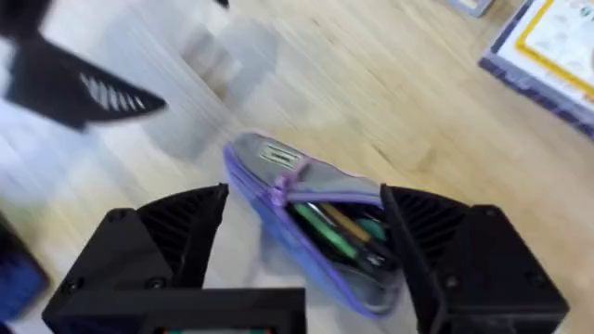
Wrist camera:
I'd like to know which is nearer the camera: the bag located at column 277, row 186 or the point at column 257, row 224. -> bag located at column 277, row 186
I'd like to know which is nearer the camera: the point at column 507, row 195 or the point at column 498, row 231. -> point at column 498, row 231
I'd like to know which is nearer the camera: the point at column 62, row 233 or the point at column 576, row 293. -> point at column 576, row 293
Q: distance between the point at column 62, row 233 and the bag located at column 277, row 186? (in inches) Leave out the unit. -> 11.6
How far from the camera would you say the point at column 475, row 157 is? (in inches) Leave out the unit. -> 14.6
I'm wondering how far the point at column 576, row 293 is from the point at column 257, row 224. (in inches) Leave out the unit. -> 13.3
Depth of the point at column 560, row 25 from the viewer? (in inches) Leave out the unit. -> 13.6
